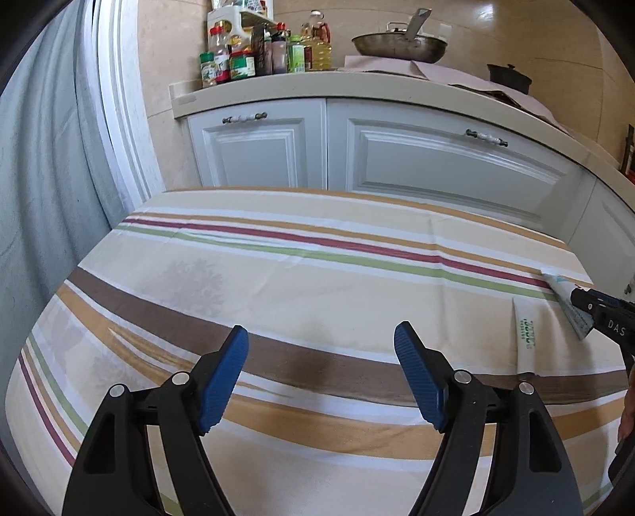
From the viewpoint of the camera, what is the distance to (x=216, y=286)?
20.5 cm

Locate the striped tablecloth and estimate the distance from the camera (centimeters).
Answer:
(318,286), 20.5 centimeters

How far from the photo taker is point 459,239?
9.95 inches

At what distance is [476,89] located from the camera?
376 millimetres

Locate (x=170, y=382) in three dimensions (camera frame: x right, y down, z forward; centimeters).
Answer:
(-5.4, 4.1, 6.7)

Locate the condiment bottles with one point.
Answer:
(246, 56)

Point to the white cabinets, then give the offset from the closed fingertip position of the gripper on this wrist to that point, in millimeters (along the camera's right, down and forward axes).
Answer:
(397, 159), offset (187, -298, 405)

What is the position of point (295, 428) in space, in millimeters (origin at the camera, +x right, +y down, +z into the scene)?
(-15, 95, 121)

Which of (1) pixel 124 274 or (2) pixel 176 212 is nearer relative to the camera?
(1) pixel 124 274

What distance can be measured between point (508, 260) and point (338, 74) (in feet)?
1.570

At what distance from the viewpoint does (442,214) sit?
0.290m

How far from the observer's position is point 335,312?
0.605ft

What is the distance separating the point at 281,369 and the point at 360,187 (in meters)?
0.557

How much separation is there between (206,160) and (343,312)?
0.634 metres

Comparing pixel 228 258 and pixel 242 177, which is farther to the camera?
pixel 242 177

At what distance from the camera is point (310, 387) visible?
14.1cm

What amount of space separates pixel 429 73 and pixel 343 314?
2.036 ft

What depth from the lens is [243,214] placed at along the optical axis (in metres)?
0.293

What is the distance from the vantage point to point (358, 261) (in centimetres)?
22.5

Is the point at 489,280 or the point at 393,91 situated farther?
the point at 393,91
